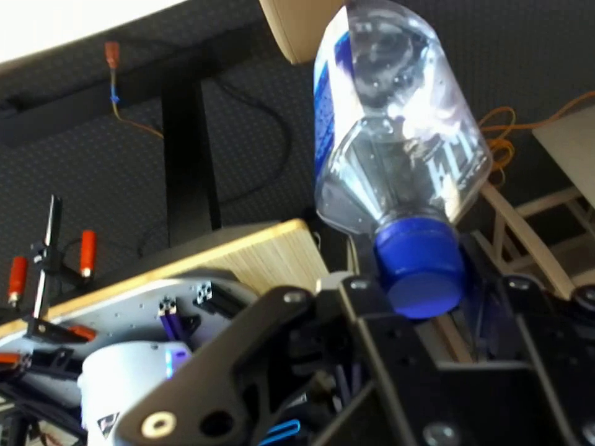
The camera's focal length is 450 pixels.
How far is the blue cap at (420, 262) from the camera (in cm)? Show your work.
Physical size ≈ 3.5 cm
Edge pixels: (410, 217), (433, 316)
Apparent size = √((433 − 410)² + (316 − 217)²) = 102 px
Distance from the camera = focal length × physical size / apparent size = 450 × 3.5 / 102 = 15.4 cm
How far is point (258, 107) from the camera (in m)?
1.349
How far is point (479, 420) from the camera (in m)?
0.081
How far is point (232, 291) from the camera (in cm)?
71.5
